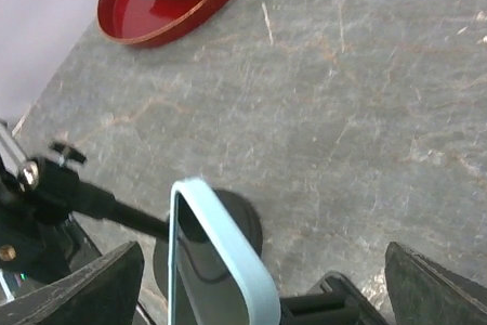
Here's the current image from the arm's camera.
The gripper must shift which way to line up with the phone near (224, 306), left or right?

Left.

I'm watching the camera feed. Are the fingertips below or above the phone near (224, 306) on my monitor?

Above.

